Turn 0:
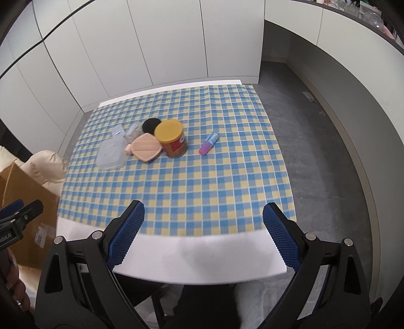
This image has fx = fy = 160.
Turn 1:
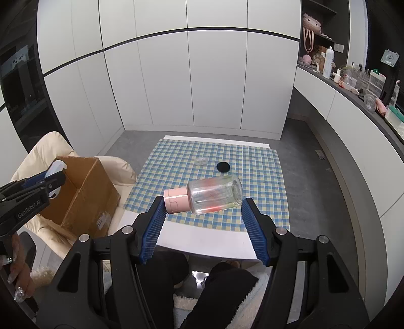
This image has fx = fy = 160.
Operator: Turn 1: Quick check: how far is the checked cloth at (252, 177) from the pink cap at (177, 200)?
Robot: 21 in
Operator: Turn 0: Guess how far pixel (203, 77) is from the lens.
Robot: 45 in
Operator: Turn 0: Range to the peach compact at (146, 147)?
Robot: 13 in
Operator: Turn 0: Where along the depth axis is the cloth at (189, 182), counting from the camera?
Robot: 12 in
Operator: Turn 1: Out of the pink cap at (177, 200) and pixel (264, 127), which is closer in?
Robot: the pink cap at (177, 200)
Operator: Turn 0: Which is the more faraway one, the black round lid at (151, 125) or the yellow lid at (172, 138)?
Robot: the black round lid
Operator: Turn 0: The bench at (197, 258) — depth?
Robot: 9 in
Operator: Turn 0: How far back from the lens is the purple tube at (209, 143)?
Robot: 13 in
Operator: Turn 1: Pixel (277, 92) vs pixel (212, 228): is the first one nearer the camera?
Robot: no
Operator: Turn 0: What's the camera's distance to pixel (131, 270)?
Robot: 8 in
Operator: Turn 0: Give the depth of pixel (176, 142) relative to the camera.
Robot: 11 in
